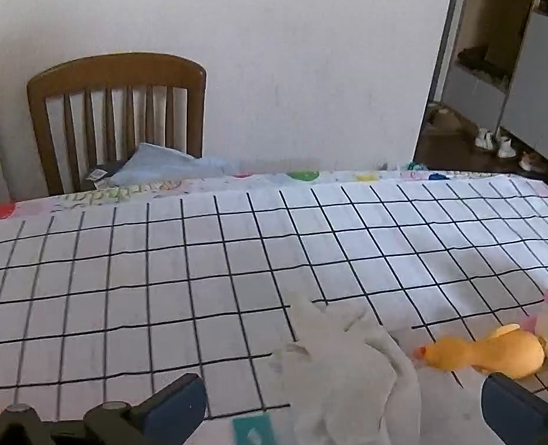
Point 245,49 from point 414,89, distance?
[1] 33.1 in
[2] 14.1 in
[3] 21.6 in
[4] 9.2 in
[3] 21.6 in
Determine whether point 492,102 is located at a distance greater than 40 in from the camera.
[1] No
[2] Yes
[2] Yes
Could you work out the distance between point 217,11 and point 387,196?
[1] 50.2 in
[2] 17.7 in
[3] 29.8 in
[3] 29.8 in
